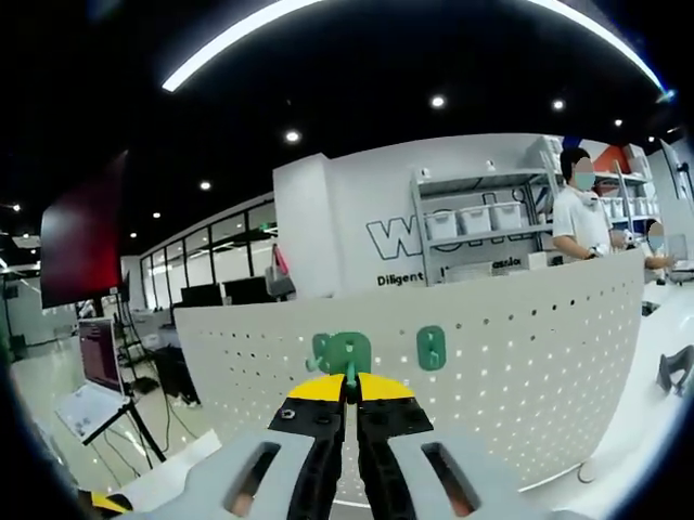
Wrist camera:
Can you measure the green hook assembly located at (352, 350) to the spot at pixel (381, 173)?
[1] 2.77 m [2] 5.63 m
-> 1
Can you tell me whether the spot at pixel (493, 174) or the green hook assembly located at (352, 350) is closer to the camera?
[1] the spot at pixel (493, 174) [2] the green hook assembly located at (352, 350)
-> 2
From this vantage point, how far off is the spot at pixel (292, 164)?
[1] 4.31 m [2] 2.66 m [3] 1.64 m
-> 2
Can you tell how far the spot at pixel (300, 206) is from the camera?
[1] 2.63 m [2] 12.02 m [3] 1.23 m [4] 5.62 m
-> 1
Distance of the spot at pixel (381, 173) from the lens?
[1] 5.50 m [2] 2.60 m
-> 2
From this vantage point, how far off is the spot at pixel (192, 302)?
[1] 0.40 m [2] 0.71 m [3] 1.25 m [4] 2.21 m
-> 4
